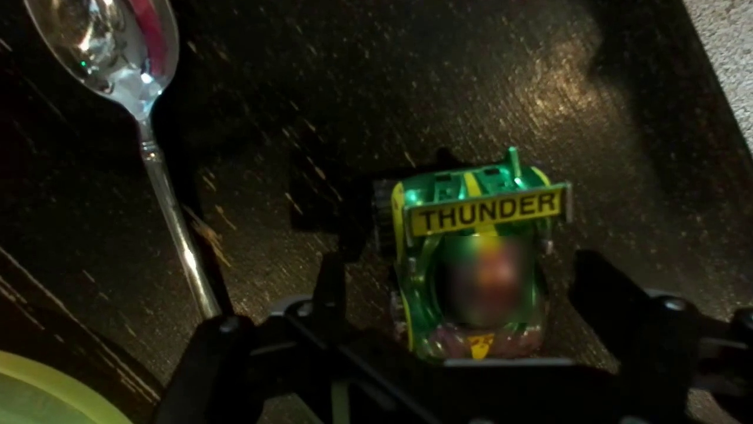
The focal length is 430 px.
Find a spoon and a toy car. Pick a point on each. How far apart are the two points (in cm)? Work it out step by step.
Spoon: at (110, 37), depth ≈ 13.7 cm
Toy car: at (463, 219), depth ≈ 13.0 cm
Offset in the image plane ≈ 12.5 cm
Depth offset = 13.7 - 13.0 = 0.7 cm
Straight-line distance = √(offset in the image plane² + depth offset²) = √(12.5² + 0.7²) = 12.5 cm
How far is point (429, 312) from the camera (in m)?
0.15
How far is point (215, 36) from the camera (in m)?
0.15
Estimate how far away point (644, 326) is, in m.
0.10
